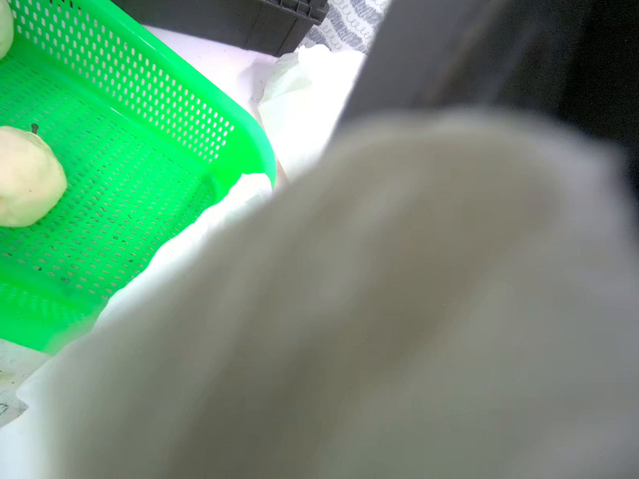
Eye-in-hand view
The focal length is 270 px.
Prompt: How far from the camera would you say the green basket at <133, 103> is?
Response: 29.8 centimeters

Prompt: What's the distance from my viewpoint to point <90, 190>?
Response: 26.8 centimeters

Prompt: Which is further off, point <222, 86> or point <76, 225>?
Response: point <222, 86>

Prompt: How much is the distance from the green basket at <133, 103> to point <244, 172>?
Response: 14.5 centimeters

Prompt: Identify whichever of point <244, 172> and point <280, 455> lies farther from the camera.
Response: point <244, 172>

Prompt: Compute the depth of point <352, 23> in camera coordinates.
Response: 57.5 centimeters

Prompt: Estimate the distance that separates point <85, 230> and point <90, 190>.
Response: 4.1 centimeters

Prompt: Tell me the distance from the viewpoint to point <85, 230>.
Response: 25.8 centimeters

